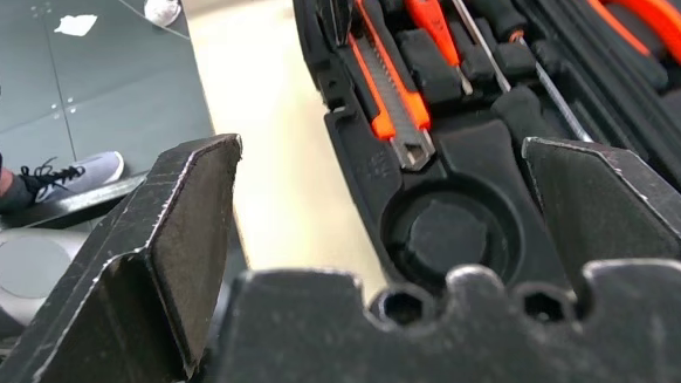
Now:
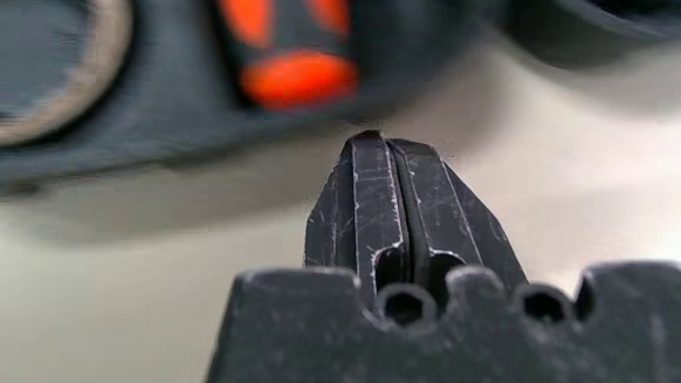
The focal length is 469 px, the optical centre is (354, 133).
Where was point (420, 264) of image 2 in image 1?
on the gripper
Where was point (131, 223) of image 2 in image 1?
hidden
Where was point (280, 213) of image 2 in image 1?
hidden
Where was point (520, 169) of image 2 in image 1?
out of view
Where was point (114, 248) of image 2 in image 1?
hidden
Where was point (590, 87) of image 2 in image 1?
out of view
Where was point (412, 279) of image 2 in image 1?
on the gripper
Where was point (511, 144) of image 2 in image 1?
out of view
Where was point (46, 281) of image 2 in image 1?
out of view
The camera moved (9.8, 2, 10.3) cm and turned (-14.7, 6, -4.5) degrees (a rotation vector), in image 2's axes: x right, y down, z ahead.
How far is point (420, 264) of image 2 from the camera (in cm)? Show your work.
Match in image 1: it moves with the camera, so can't triangulate
Depth by eye ≈ 6.5 cm
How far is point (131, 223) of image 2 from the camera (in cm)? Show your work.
Match in image 1: hidden, so can't triangulate
Depth by eye ≈ 10.7 cm
